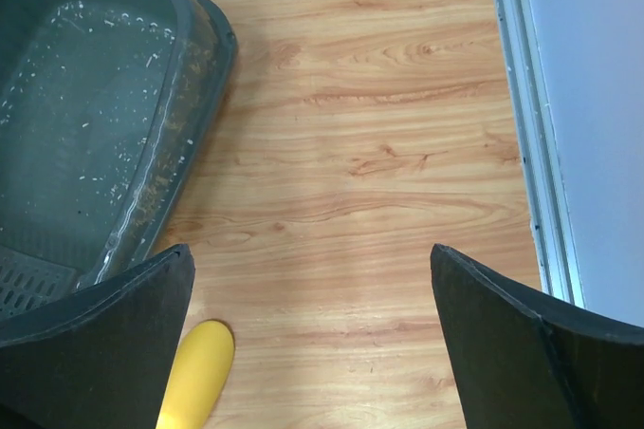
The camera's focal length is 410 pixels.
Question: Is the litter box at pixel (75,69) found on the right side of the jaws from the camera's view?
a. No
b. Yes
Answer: a

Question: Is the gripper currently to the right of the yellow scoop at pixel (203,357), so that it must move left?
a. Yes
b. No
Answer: a

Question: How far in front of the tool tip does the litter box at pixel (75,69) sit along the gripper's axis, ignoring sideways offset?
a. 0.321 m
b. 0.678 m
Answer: a

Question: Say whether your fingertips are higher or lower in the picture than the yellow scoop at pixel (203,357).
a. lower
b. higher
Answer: b

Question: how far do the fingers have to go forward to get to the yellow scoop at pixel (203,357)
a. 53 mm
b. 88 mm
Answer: a

